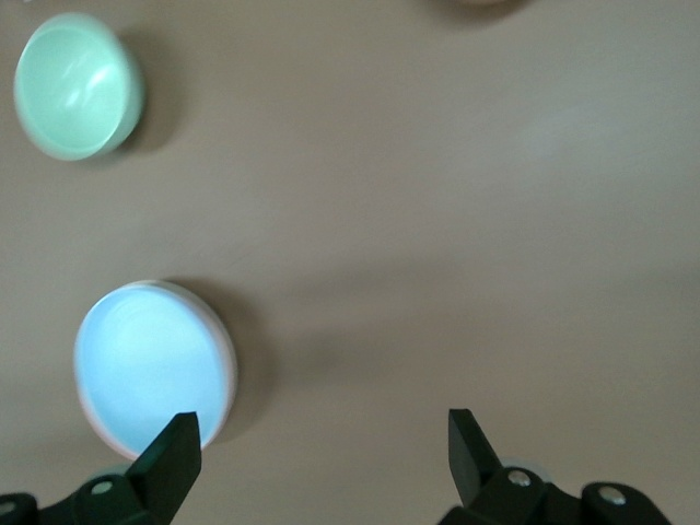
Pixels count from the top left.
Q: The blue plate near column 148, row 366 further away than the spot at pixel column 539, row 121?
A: yep
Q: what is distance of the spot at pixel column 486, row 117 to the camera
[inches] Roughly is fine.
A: Around 16 inches.
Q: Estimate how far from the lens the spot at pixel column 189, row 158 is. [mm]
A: Maybe 466 millimeters.
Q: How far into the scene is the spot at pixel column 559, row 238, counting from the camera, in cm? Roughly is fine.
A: Estimated at 40 centimeters.
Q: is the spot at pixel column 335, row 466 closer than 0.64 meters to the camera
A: yep
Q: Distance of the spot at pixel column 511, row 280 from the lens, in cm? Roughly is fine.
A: About 41 centimeters.
